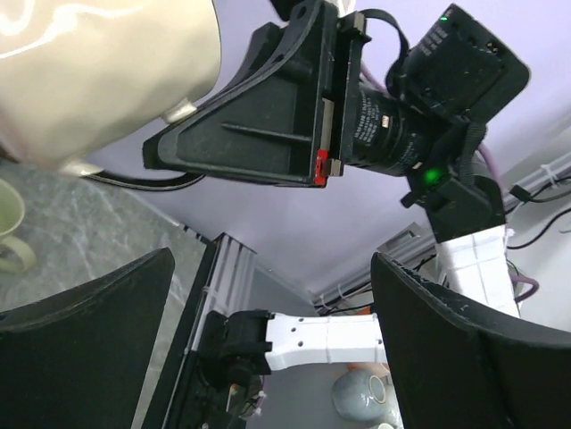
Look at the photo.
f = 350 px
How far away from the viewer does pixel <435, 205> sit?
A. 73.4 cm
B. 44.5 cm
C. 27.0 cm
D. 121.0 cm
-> C.
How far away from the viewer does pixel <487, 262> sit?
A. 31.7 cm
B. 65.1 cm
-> A.
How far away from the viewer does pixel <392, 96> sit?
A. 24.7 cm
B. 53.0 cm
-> A.
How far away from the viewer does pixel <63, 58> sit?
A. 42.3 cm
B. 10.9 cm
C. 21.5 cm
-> B.
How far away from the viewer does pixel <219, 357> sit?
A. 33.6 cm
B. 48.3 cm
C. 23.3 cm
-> B.
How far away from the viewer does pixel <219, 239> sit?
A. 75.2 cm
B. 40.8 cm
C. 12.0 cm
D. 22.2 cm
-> A.
